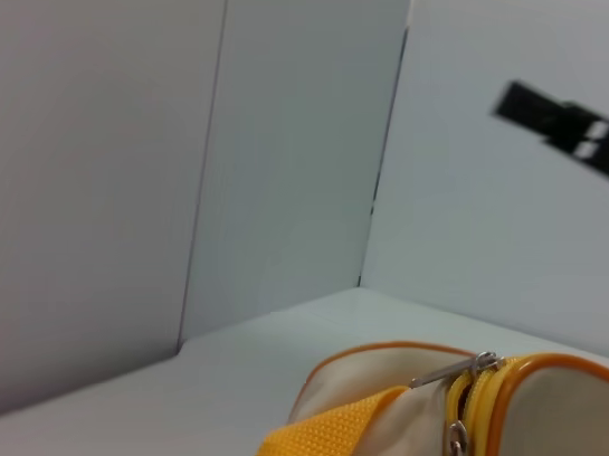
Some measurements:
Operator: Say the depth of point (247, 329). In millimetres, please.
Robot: Approximately 745 millimetres
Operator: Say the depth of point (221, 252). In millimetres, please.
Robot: Approximately 695 millimetres
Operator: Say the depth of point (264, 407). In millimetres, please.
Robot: Approximately 559 millimetres
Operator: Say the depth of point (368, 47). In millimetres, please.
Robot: Approximately 877 millimetres
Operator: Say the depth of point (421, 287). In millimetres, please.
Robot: Approximately 984 millimetres
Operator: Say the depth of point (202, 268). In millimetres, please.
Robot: Approximately 672 millimetres
